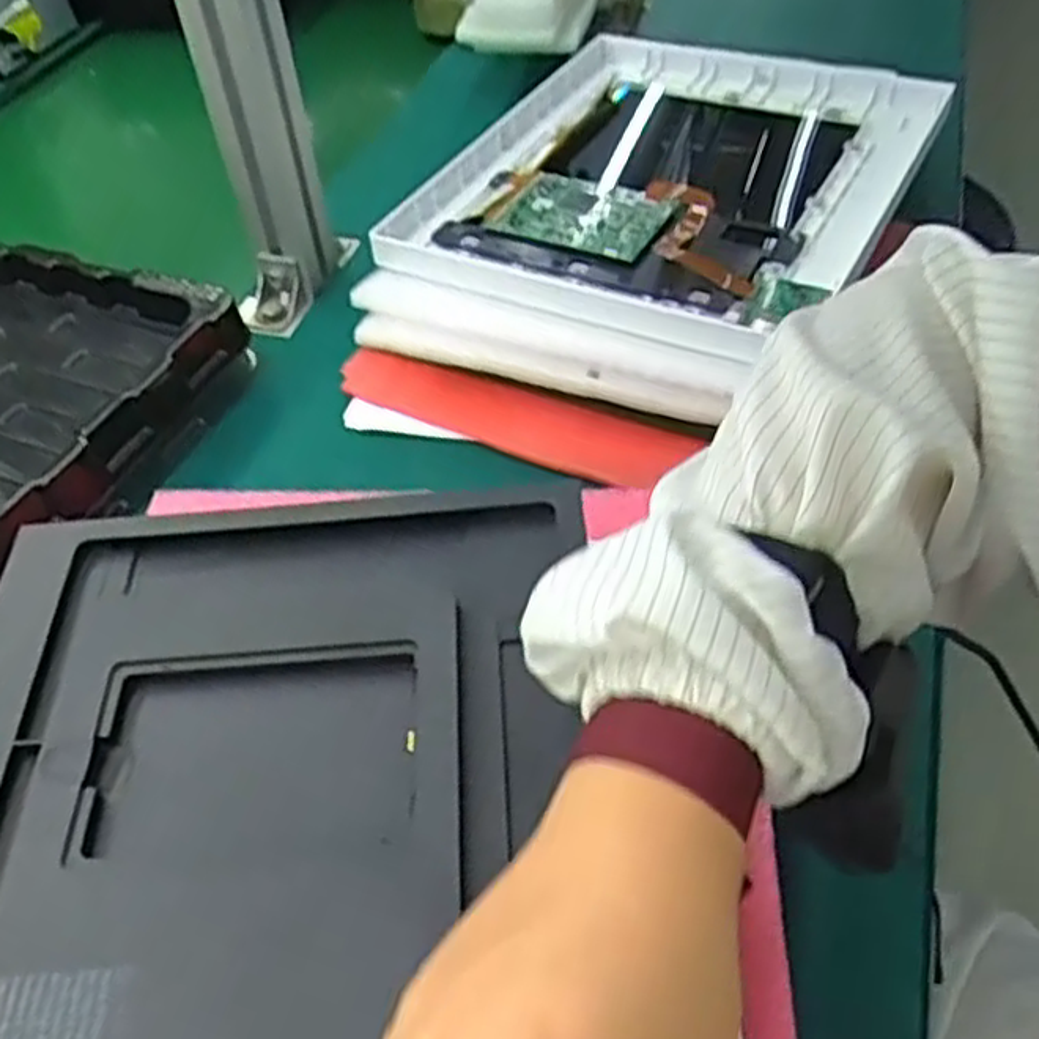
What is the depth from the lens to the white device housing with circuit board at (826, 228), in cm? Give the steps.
Opposite edges: (372, 251), (952, 83)
Physical size across the view ≈ 37.9 cm
Apparent size = √((952 - 372)² + (251 - 83)²) = 604 px
Focal length ≈ 1020 px
Depth = focal length · physical size / apparent size = 1020 · 37.9 / 604 = 64.0 cm
